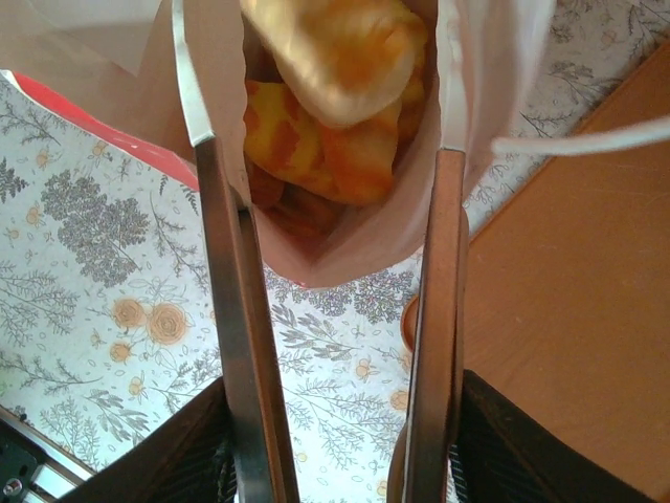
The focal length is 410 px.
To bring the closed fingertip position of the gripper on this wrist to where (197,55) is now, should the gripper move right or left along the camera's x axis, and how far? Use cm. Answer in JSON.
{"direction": "left", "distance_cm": 3.5}

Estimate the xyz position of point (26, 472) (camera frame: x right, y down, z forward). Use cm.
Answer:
(-29.7, 20.7, 38.7)

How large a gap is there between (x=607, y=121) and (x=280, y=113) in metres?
0.290

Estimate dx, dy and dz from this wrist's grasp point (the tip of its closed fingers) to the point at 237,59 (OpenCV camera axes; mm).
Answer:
(-28, -83, 9)

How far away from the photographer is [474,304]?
357mm

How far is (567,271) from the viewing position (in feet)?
1.148

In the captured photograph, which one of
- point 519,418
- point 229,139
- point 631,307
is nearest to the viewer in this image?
point 519,418

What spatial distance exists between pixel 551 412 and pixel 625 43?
0.330 m

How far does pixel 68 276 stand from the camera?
402 millimetres

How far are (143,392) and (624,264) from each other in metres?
0.452

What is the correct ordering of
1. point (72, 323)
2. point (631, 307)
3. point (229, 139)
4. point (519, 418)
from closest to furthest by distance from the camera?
point (519, 418)
point (229, 139)
point (631, 307)
point (72, 323)

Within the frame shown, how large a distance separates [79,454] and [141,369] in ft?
0.348

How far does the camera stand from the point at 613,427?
343mm

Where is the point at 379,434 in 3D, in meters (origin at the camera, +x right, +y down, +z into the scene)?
(0.039, 0.161, 0.367)

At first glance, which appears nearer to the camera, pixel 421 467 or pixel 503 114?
pixel 421 467

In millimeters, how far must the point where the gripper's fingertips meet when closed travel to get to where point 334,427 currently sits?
302

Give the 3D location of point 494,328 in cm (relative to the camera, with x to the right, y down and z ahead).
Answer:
(13.8, 6.4, 35.5)

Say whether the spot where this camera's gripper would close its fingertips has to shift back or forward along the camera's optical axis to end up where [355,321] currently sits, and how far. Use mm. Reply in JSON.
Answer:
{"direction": "forward", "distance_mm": 276}

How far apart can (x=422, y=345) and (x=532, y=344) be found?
1.045 feet

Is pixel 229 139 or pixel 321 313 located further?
pixel 321 313

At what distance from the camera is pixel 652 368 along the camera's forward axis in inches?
13.42

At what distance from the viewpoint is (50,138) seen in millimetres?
408

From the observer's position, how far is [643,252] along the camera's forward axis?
0.344 meters

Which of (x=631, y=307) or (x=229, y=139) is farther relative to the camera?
(x=631, y=307)

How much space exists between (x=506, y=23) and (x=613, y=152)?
0.311 m

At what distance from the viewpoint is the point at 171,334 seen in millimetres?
389

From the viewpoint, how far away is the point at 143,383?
390 millimetres
